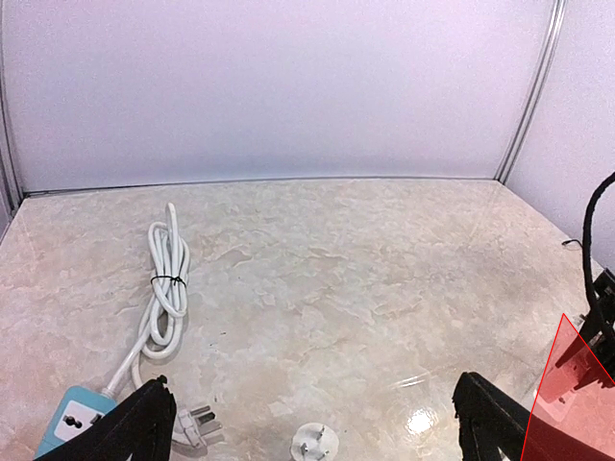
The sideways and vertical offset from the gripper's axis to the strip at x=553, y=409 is 0.247 m to the right and 0.184 m down.
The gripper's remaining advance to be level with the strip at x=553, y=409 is 0.079 m.
